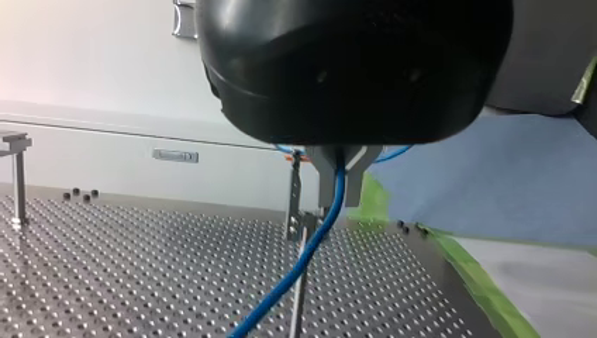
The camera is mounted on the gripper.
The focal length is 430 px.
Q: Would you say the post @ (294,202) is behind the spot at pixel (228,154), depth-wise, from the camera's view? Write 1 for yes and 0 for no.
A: 0
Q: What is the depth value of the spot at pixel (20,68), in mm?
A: 1322 mm
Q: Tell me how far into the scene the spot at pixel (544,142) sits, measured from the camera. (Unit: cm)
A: 103.0 cm
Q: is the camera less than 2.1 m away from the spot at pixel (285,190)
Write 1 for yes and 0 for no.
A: 1
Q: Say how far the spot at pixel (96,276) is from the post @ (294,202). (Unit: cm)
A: 25.6 cm
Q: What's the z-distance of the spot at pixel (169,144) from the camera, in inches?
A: 44.3 in
